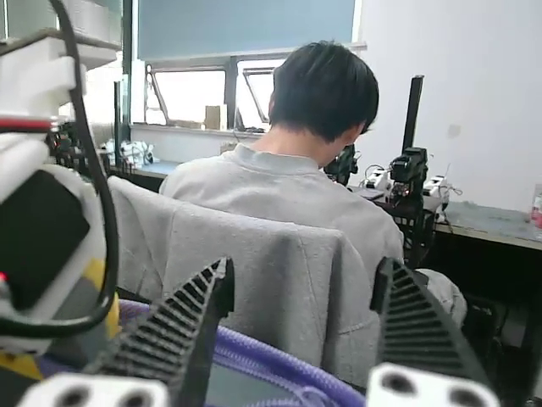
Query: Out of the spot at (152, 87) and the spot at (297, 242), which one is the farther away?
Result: spot at (152, 87)
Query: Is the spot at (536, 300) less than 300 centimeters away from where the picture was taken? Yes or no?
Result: Yes
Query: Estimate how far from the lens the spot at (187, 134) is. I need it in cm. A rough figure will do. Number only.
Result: 301
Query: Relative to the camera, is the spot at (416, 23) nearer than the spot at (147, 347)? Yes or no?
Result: No
